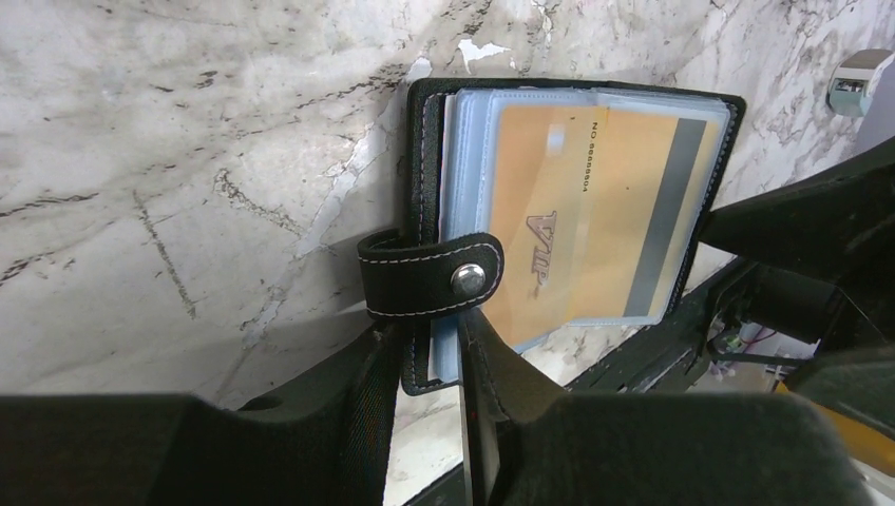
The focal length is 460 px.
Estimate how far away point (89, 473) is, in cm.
3.0
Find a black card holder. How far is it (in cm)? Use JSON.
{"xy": [426, 94], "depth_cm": 11.9}
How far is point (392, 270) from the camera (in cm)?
12.3
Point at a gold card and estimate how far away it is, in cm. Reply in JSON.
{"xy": [604, 169], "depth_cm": 16.4}
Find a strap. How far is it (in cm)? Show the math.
Location: (430, 279)
Edge pixels: (362, 274), (501, 274)
Apparent size = 501 − 362 = 139 px
True size ≈ 4.2 cm
Depth = focal length × true size / apparent size = 460 × 4.2 / 139 = 13.9 cm
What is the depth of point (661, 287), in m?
0.200
